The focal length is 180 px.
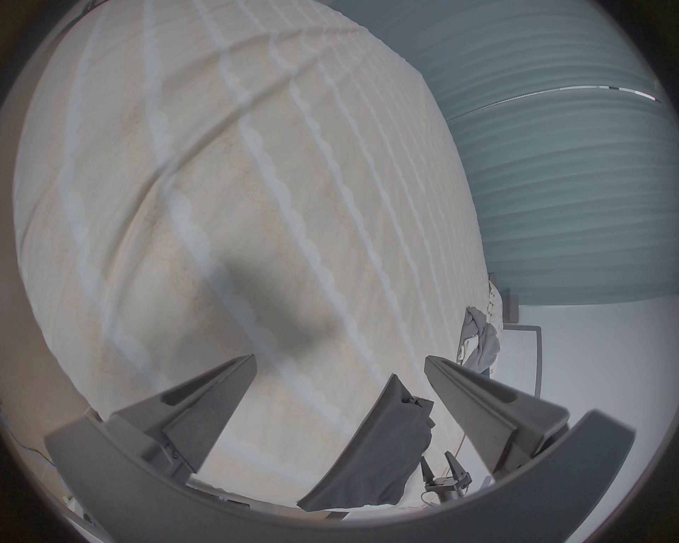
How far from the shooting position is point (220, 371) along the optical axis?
2.55 inches

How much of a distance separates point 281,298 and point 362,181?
0.172 m

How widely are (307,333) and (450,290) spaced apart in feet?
1.388

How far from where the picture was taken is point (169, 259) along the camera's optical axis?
9.0 cm

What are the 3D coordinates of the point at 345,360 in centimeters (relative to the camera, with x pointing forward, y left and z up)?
(18.4, -0.8, -9.4)

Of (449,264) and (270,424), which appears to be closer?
(270,424)

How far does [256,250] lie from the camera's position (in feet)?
0.429

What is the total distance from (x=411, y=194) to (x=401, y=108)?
0.262 meters

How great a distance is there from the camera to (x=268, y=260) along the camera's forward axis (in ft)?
0.450

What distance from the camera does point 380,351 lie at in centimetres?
22.5

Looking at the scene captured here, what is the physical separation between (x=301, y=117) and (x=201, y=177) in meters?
0.127

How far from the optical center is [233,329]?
0.380 feet

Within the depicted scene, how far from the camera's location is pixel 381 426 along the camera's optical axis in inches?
8.03

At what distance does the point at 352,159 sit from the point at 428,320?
307 millimetres

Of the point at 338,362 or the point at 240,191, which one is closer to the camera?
the point at 240,191

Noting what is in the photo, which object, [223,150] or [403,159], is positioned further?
[403,159]

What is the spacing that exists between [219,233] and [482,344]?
744mm

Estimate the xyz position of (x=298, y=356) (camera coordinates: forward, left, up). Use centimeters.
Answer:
(14.9, 3.4, -7.3)

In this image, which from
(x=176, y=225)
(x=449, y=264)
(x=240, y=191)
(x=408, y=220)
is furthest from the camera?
(x=449, y=264)

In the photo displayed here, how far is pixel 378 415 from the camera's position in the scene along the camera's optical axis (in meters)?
0.204

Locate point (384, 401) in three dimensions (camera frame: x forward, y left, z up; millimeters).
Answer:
(215, -64, -178)

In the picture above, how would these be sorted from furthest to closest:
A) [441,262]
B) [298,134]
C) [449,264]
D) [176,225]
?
[449,264]
[441,262]
[298,134]
[176,225]

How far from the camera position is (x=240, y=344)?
0.117 metres
